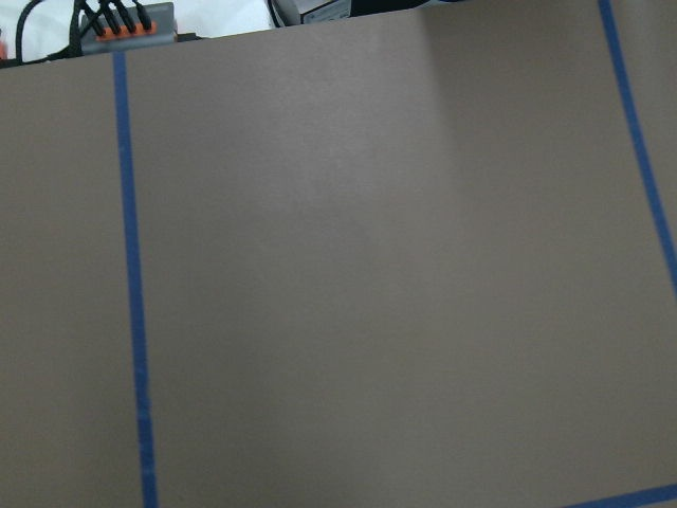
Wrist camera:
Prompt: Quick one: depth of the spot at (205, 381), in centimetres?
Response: 34.7cm

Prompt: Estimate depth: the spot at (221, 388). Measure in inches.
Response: 13.6in

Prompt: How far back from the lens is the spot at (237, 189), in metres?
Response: 0.374m

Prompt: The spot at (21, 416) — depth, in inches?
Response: 13.4in

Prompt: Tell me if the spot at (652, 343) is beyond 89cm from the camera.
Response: No

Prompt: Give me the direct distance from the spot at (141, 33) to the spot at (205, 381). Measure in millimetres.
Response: 315mm

